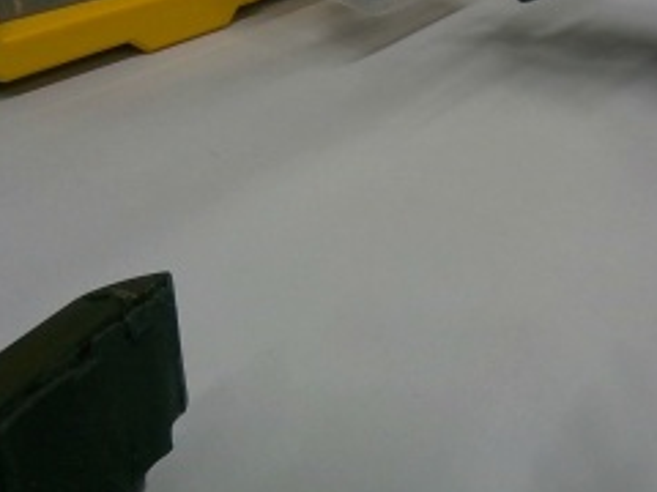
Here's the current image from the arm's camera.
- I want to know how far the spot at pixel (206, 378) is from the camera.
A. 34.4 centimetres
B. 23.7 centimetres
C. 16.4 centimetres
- C. 16.4 centimetres
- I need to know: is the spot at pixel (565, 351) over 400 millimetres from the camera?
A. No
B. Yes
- A. No
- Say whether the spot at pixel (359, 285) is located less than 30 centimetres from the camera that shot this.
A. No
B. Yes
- B. Yes
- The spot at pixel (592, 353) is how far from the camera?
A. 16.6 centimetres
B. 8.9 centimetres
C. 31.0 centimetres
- A. 16.6 centimetres
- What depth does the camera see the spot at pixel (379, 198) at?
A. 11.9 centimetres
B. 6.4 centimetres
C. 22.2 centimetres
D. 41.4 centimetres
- C. 22.2 centimetres
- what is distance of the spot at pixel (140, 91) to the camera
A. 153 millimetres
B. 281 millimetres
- B. 281 millimetres
